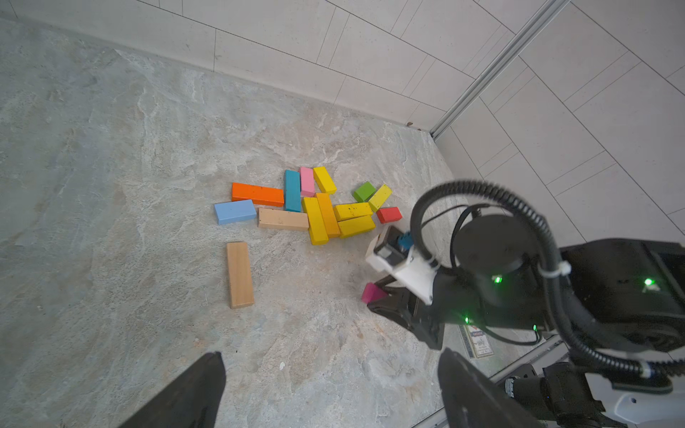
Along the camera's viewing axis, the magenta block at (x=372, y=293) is 384 mm out.
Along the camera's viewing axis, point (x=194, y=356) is 279 mm out.
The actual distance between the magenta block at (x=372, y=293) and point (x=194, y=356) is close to 251 mm.
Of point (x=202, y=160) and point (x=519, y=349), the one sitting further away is point (x=519, y=349).
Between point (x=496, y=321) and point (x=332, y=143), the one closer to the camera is point (x=496, y=321).
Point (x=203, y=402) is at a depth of 79 mm.
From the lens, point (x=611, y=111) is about 558 mm away.
